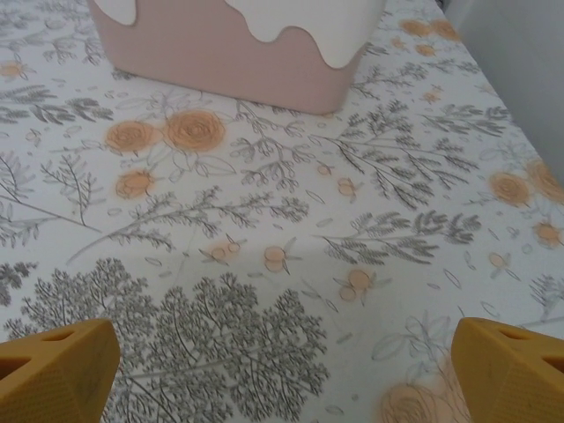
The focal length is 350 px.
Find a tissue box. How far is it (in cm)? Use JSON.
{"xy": [230, 44], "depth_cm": 21.2}
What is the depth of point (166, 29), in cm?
21.0
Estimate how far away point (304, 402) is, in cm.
15.4
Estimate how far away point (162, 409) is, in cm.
14.5
